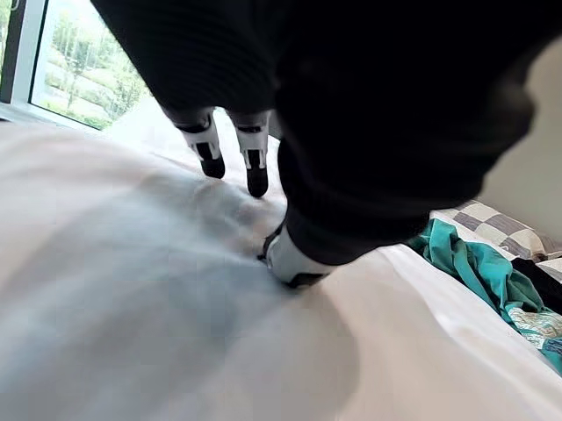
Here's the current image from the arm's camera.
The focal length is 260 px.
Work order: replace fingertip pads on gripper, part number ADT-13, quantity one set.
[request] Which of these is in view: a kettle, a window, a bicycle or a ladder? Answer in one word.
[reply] Window
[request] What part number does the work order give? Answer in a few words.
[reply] Part number ADT-13
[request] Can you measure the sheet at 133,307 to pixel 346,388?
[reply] 3.5 inches
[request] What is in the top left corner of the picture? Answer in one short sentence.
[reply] It is a window with greenery outside.
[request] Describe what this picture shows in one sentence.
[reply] A black robotic hand with white and black fingertips presses on white fabric, with a window behind it and some rumpled cloth off to the side.
